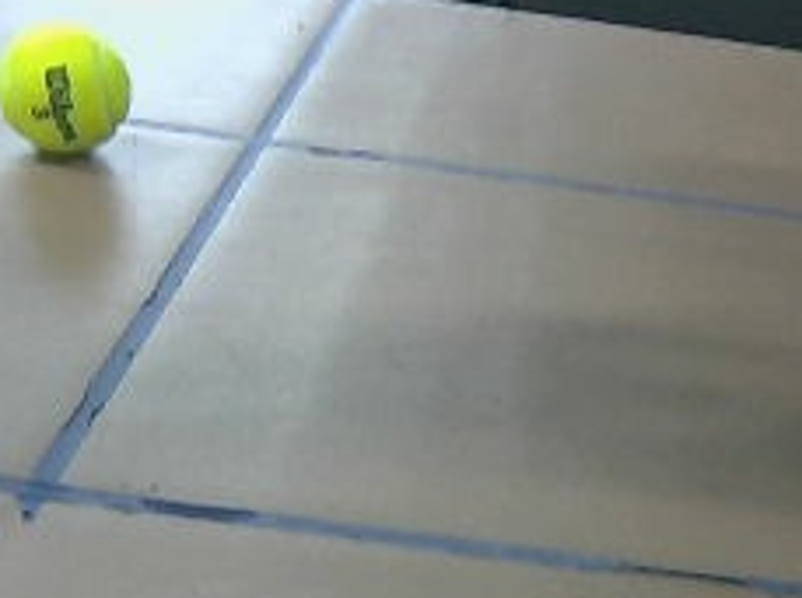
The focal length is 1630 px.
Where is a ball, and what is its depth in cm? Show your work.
Location: (61, 82)
Edges: (63, 26), (63, 155)
Size in the image = 155 - 26 = 129 px
True size ≈ 6.6 cm
Distance from the camera = focal length * true size / size in the image = 1630 * 6.6 / 129 = 83.4 cm
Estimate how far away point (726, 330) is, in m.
0.774
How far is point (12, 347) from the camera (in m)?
0.652
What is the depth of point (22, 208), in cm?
78.4
